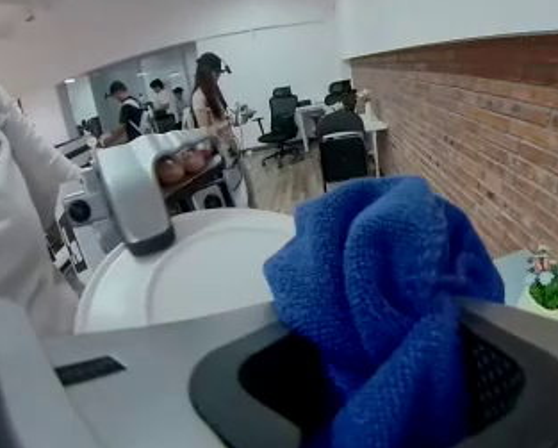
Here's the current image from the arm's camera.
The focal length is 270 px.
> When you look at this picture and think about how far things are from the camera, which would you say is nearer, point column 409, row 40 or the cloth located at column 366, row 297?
It looks like the cloth located at column 366, row 297 is nearer.
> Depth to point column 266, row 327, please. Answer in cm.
It's 8.8 centimeters away.
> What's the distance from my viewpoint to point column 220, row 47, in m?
4.187 meters, roughly.
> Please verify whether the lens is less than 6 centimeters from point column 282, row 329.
no
